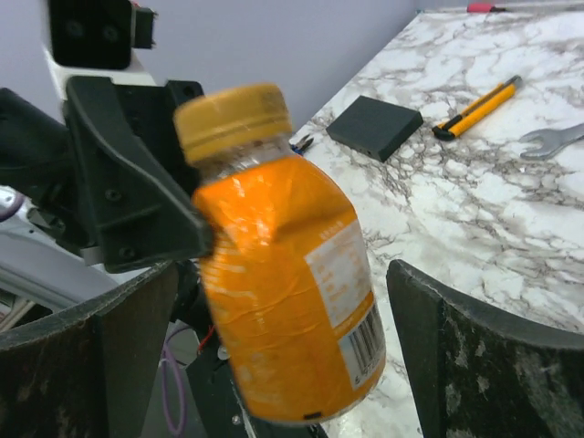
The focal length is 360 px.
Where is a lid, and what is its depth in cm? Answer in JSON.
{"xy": [232, 118], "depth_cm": 12.9}
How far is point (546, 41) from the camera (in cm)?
56.0
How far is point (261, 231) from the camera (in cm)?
12.6
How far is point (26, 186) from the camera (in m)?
0.234
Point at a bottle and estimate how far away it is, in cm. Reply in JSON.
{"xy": [285, 276], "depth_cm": 12.5}
